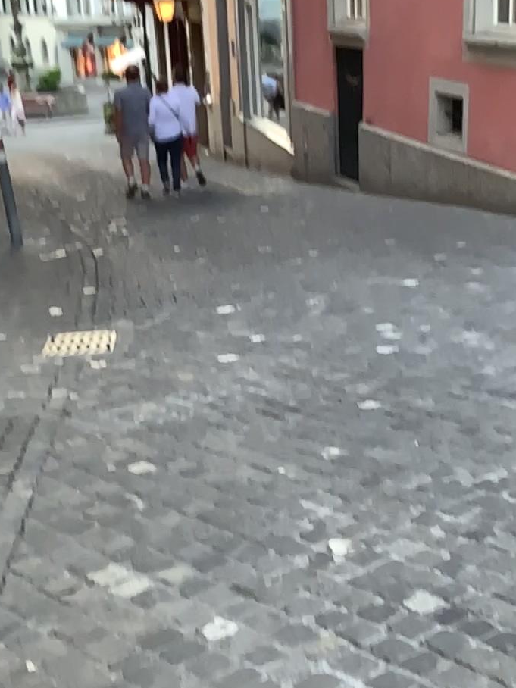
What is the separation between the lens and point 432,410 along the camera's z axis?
468 centimetres

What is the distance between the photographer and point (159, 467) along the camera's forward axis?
13.9 ft

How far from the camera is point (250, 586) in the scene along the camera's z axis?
3.23 meters

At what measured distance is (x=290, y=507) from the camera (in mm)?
3797

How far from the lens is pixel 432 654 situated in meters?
2.79

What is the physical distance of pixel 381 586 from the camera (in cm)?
318
